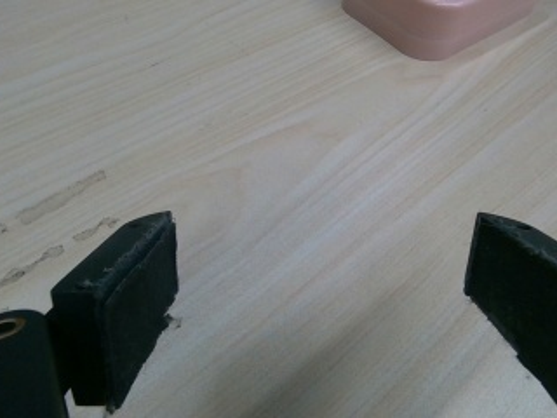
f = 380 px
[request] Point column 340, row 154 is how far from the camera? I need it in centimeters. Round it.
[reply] It's about 19 cm away.
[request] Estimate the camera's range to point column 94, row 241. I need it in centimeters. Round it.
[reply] The camera is 16 cm from point column 94, row 241.
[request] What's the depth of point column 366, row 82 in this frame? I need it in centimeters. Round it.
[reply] Somewhere near 21 cm.
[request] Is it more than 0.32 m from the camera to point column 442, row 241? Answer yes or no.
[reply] No
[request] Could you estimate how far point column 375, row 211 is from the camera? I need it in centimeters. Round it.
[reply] About 17 cm from the camera.
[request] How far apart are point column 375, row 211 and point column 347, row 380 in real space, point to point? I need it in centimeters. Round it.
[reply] Best guess: 7 cm.
